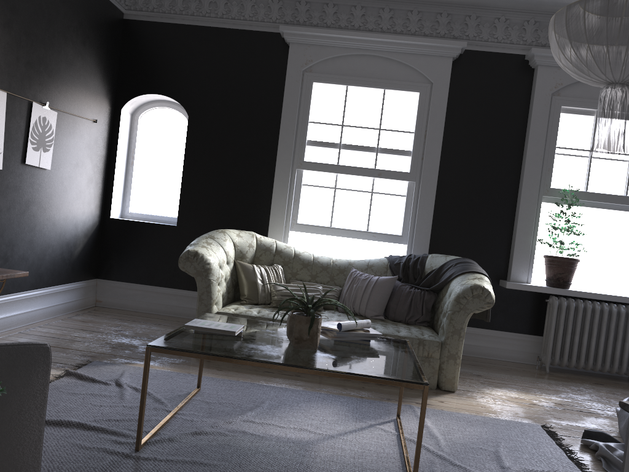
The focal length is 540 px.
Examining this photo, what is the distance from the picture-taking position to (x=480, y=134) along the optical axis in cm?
620

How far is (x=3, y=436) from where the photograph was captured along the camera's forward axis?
1664 mm

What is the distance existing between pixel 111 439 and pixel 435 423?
2.13m

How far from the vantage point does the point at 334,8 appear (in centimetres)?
623

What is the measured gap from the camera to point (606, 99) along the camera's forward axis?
2.98 meters

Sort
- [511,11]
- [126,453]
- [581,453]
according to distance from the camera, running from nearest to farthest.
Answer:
1. [126,453]
2. [581,453]
3. [511,11]

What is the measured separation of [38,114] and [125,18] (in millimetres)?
2100

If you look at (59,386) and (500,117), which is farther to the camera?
(500,117)

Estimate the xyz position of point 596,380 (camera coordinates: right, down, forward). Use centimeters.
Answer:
(299, 141, 577)

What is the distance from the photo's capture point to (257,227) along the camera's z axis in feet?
21.1

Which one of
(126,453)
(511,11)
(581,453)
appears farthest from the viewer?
(511,11)

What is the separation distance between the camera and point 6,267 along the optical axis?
4.89 meters

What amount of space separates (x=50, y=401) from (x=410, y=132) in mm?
4513

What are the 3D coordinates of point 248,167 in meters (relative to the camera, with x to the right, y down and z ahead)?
(-0.78, -0.94, 6.43)

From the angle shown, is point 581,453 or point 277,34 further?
point 277,34

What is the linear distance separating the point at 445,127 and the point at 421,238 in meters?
1.30

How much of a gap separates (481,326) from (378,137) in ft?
8.08

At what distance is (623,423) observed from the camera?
373 cm

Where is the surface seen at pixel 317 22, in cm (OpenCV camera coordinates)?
(3, -258, 626)

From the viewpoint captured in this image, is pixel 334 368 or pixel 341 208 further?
pixel 341 208

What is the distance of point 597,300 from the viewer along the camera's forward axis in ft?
20.1

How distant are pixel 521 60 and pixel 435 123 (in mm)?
1211

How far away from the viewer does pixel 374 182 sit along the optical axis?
6.28 metres
